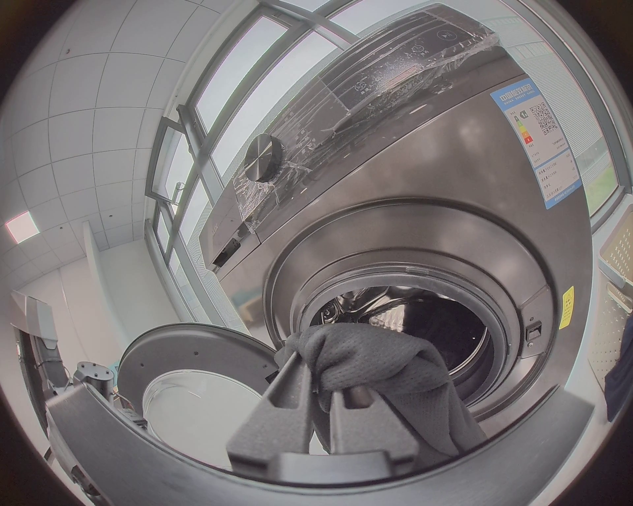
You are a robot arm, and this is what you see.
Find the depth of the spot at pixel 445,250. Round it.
14 cm
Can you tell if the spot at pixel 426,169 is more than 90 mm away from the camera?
Yep
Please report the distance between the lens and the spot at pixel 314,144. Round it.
15 cm
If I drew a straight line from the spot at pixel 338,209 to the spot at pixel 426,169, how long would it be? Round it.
9 cm
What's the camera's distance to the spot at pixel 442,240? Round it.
14 cm
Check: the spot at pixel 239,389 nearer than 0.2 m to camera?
Nope
